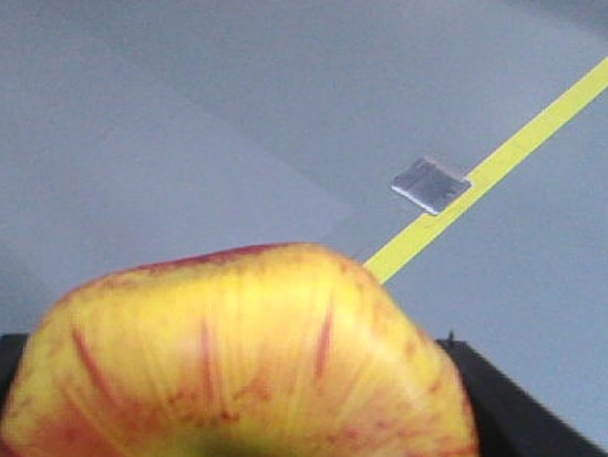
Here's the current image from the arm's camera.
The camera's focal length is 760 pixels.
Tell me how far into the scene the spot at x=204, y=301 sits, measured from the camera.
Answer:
about 9 cm
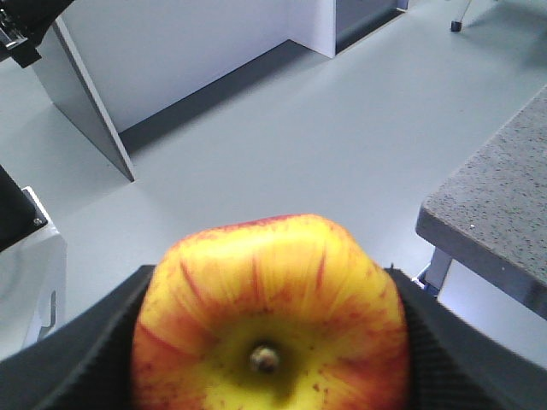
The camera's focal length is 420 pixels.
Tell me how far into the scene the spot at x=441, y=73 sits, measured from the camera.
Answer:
about 197 cm
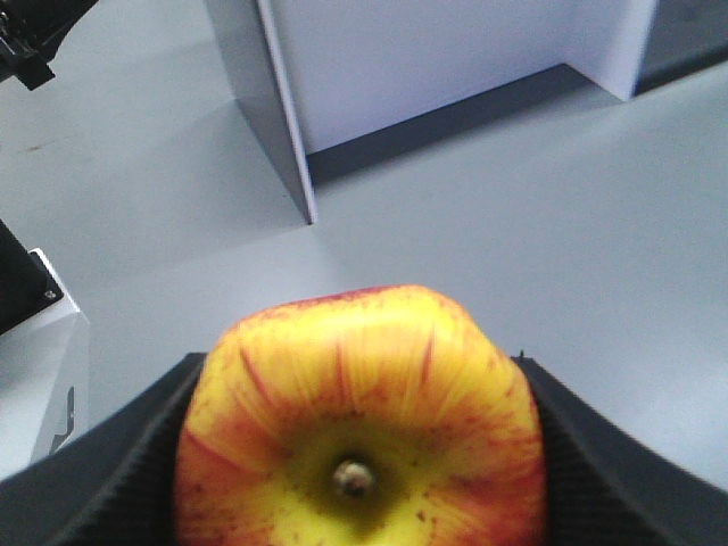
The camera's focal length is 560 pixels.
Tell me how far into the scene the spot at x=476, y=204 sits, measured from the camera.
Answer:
about 166 cm
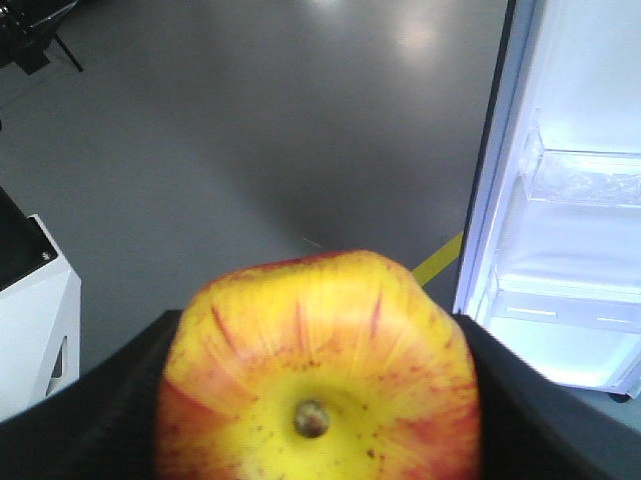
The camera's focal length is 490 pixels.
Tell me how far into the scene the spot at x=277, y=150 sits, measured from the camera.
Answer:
about 183 cm
